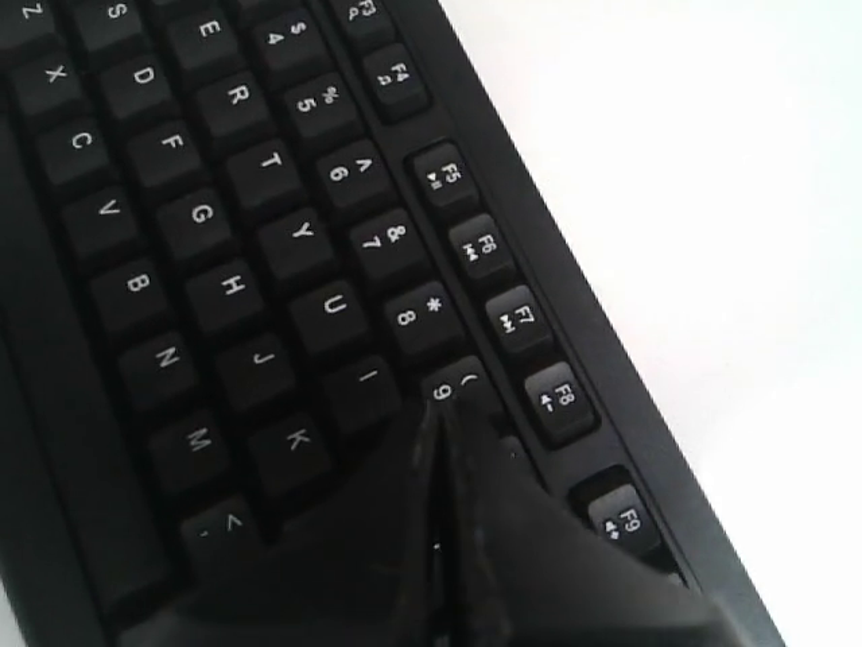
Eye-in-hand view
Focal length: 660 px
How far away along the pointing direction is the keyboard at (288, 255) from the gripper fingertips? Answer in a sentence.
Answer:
The forward distance from the fingertips along the gripper's pointing direction to the keyboard is 4.5 centimeters.
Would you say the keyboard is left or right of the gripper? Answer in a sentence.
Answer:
In this image, the keyboard sits on the gripper's left.
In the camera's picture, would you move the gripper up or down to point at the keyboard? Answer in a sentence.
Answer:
To point right at the keyboard, the image-frame shift for the gripper is up.
